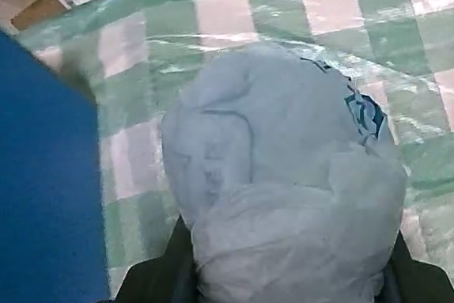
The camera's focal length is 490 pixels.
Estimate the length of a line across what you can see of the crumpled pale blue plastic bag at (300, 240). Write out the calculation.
True size ≈ 4.3 cm
Opposite edges: (198, 268), (402, 214)
Apparent size = √((402 - 198)² + (268 - 214)²) = 211 px
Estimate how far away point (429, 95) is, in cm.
25.1
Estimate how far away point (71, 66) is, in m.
0.266
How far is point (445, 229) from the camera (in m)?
0.227
